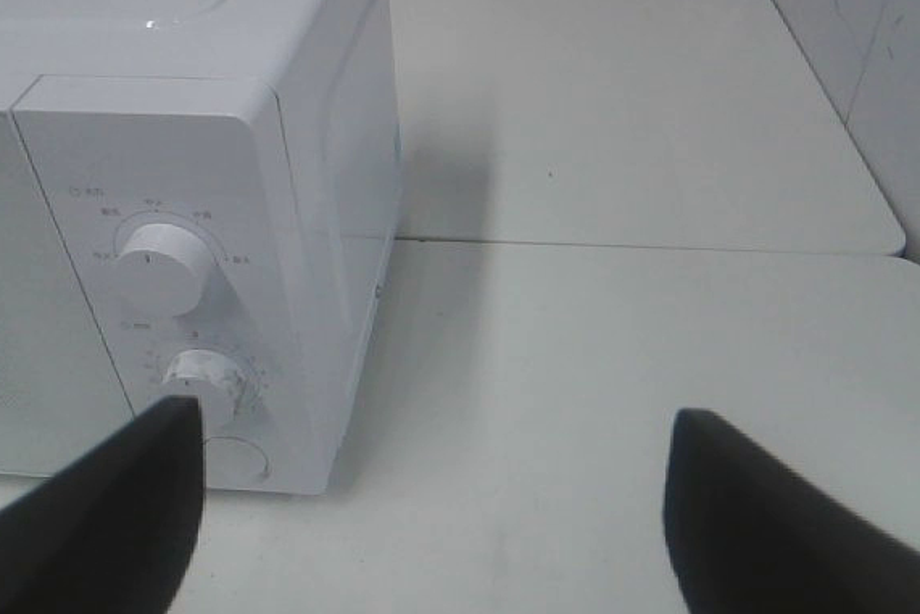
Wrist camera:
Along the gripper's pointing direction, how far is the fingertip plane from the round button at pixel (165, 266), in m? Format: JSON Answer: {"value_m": 0.200}
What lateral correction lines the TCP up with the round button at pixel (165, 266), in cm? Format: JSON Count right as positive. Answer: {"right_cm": -10.7}
